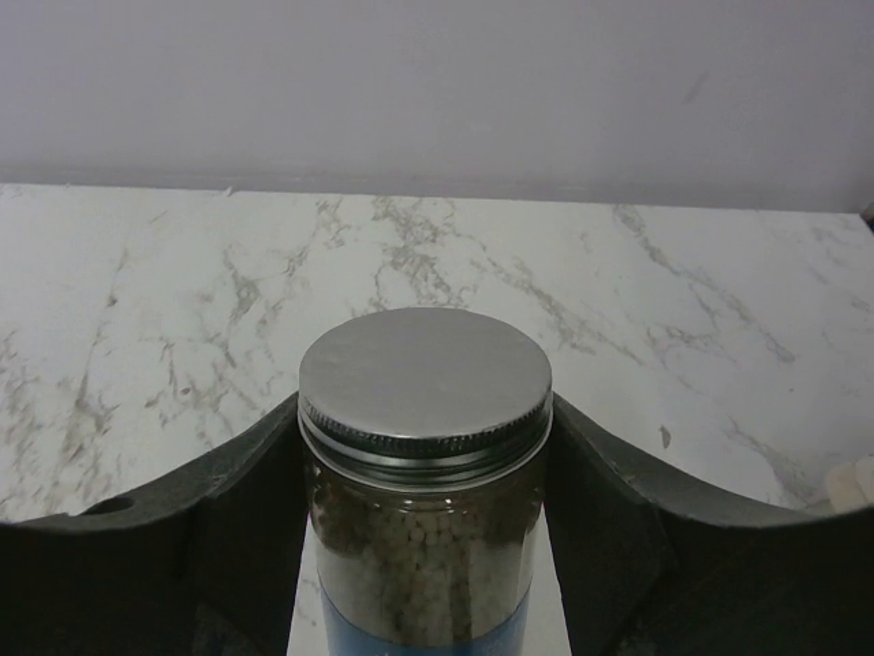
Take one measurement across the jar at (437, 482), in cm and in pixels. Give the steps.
Real size ≈ 5.2 cm
Endpoints: (307, 482), (542, 482)
Apparent size = 542 − 307 = 235 px
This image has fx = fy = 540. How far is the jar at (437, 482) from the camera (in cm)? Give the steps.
Distance = focal length × real size ÷ apparent size = 540 × 5.2 ÷ 235 = 11.9 cm
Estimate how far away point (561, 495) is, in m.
0.118
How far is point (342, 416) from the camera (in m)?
0.108
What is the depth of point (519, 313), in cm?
31.5
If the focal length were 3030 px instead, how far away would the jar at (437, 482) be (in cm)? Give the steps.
Distance = focal length × real size ÷ apparent size = 3030 × 5.2 ÷ 235 = 67.0 cm
